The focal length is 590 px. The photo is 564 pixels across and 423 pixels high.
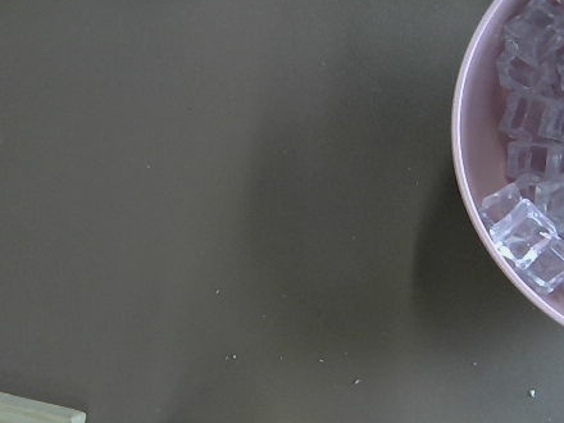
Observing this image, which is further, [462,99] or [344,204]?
[344,204]

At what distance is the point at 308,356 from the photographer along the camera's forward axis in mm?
350

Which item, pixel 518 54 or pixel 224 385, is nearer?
pixel 518 54

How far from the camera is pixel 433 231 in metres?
0.347

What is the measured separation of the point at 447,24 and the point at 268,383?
0.244 m

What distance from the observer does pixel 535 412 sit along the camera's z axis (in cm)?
32.5

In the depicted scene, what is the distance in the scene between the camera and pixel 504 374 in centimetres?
33.0

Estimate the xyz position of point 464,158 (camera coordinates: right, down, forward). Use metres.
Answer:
(0.081, -0.024, 0.258)

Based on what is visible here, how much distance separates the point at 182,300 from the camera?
36.7 cm

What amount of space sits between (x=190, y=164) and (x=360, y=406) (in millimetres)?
179

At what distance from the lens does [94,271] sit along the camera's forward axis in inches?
14.88

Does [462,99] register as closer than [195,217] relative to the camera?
Yes

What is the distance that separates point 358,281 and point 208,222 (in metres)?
0.099

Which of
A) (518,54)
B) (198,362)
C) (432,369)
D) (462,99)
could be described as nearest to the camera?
(462,99)

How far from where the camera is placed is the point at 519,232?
27.1 centimetres

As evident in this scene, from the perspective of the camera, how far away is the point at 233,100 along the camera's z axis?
1.235 ft

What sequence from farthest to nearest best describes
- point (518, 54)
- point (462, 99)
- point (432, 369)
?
point (432, 369), point (518, 54), point (462, 99)

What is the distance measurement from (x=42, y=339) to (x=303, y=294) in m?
0.164

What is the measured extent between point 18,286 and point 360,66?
25.4cm

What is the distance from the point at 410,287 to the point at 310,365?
75 millimetres

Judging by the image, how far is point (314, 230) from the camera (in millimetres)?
358

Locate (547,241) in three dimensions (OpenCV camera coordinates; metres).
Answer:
(0.126, 0.014, 0.272)

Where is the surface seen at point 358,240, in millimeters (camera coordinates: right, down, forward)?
(46, 17, 353)
